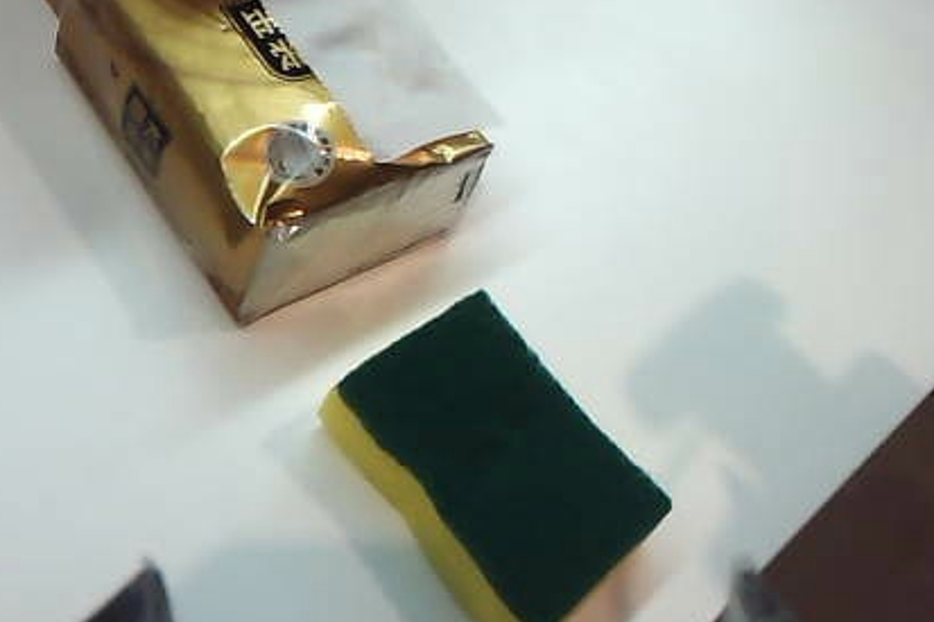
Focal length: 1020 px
> If you tore the picture into two strips with a vertical tear separating the tissue pack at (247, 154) from the sponge, which strip would the tissue pack be on, the right or left strip?
left
> If the gripper drifted off the tissue pack and ended up over the sponge, which way did it drift, left or right?
right
